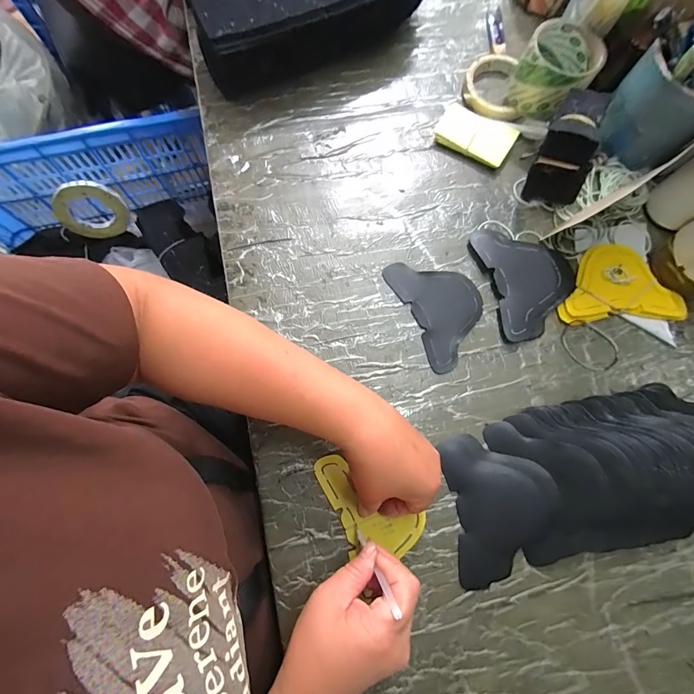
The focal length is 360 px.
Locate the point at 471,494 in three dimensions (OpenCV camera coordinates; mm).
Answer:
(125, 148, 363)

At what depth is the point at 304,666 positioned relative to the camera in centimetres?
24.9

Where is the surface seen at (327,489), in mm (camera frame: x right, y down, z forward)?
(-19, 140, 358)

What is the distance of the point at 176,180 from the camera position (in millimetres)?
795

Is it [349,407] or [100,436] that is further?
[349,407]

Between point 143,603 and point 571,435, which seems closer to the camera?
point 143,603

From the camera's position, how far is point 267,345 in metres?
0.29

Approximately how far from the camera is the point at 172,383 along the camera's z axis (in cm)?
28.1

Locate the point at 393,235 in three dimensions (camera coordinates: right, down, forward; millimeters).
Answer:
(55, -133, 433)

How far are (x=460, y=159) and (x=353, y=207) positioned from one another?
0.512 ft

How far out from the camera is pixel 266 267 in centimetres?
41.6

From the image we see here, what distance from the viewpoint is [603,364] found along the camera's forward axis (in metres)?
0.40

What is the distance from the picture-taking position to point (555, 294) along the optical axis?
1.340 ft

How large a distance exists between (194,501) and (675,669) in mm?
456

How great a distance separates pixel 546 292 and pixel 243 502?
0.40 meters

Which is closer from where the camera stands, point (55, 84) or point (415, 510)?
point (415, 510)

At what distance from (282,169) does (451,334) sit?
286 mm

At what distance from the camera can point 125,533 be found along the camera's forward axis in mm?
196

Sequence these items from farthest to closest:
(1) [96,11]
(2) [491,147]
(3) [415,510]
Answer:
(1) [96,11]
(2) [491,147]
(3) [415,510]

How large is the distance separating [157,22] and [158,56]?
2.48 inches

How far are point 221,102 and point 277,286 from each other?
263 mm

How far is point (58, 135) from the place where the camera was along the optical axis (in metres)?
0.64

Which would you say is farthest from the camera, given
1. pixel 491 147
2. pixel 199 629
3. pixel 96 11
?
pixel 96 11
